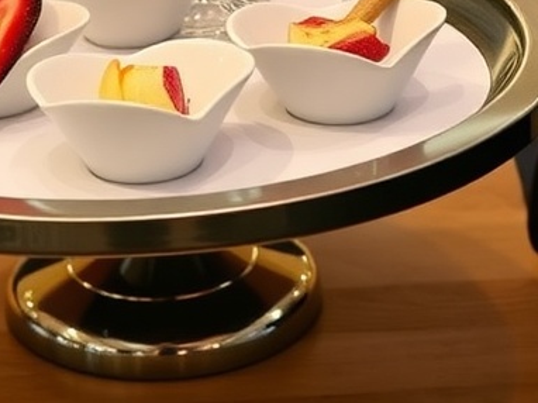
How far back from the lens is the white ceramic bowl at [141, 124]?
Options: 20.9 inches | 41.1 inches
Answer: 41.1 inches
